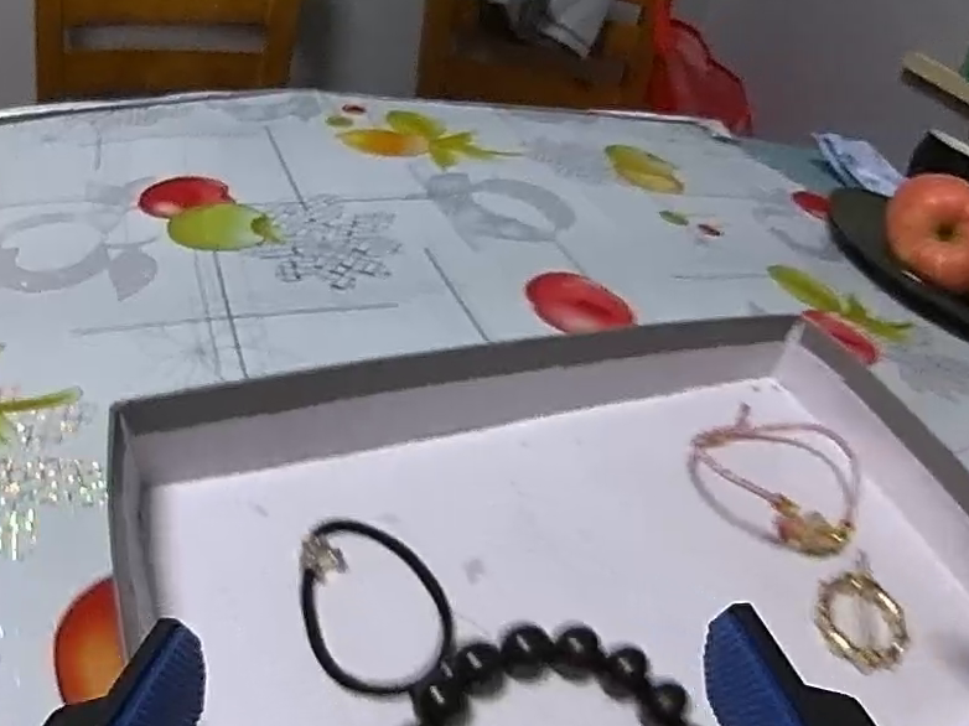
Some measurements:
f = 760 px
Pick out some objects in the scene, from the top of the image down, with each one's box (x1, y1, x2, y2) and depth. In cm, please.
1. red apple: [138, 176, 233, 219]; 38.4 cm
2. red apple: [524, 271, 636, 333]; 37.4 cm
3. black cord bracelet: [300, 519, 455, 698]; 22.2 cm
4. gold ring: [814, 565, 910, 673]; 25.2 cm
5. red apple: [53, 579, 125, 704]; 18.5 cm

